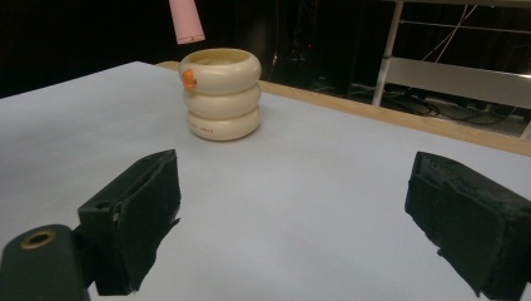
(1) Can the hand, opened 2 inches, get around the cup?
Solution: no
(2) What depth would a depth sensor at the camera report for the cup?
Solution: 12.6 inches
